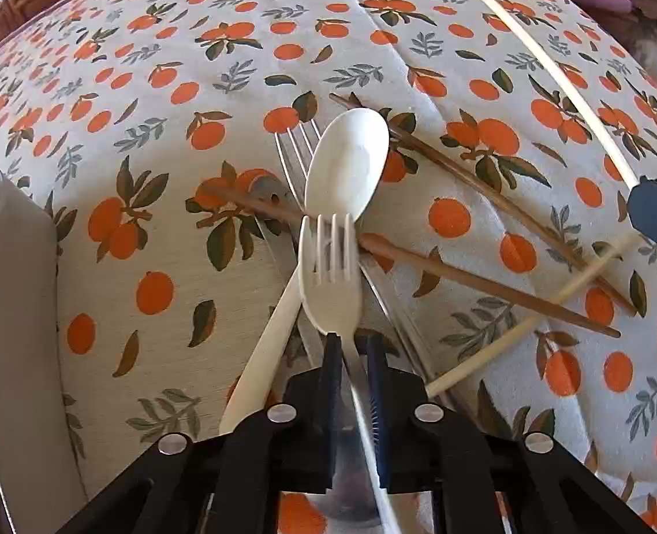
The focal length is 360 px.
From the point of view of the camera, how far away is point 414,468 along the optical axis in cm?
6.6

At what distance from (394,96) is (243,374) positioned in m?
0.169

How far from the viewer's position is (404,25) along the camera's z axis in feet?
0.732

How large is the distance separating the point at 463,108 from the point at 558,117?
0.238 feet

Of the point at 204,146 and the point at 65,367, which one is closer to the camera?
the point at 65,367

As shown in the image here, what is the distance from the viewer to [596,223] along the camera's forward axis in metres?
0.155

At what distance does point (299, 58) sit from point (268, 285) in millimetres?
158

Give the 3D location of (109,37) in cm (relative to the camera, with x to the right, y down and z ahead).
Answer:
(-22.7, -22.6, 25.1)

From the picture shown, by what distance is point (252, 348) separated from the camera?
14.0 cm

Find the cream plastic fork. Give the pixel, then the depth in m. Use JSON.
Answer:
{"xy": [330, 267], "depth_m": 0.142}

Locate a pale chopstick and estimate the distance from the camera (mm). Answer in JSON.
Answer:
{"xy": [508, 336], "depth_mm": 136}

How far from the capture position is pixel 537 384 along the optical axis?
0.418 ft

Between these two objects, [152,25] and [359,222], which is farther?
[152,25]

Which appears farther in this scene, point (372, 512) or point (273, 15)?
point (273, 15)

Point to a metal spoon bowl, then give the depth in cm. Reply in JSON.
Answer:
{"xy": [349, 486], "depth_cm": 11.8}

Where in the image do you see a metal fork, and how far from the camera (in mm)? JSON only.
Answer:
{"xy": [294, 151], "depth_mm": 176}

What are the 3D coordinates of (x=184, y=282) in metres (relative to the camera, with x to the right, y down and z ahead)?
(-0.065, 0.007, 0.152)

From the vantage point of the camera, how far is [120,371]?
137 millimetres

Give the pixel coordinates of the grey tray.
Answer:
[18, 301]

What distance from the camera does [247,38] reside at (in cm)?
22.3

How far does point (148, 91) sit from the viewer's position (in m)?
0.206
